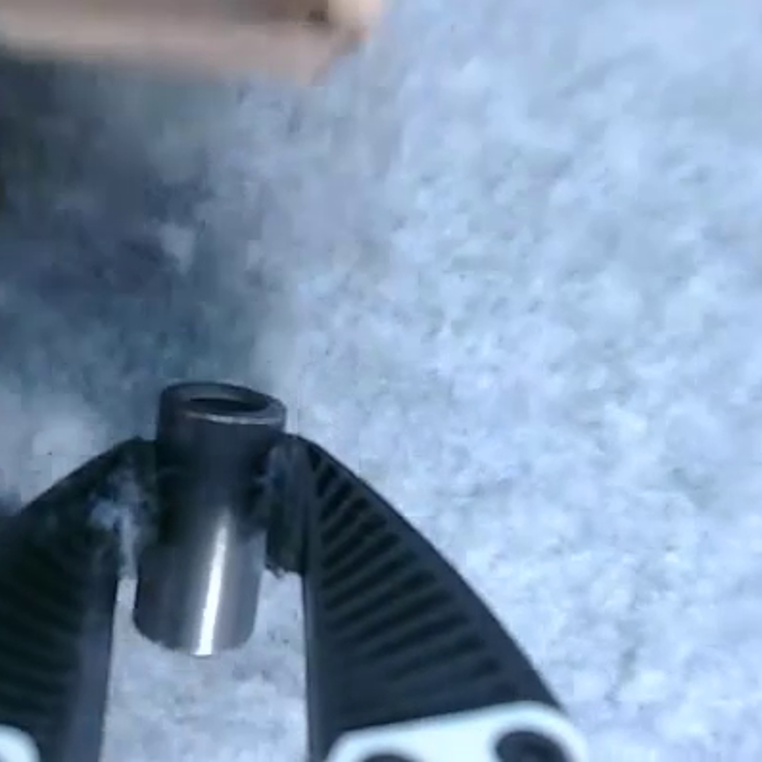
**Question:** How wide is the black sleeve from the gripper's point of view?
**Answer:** 0.015 m

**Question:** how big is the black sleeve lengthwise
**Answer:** 0.036 m

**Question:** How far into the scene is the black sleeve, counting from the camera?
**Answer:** 0.115 m

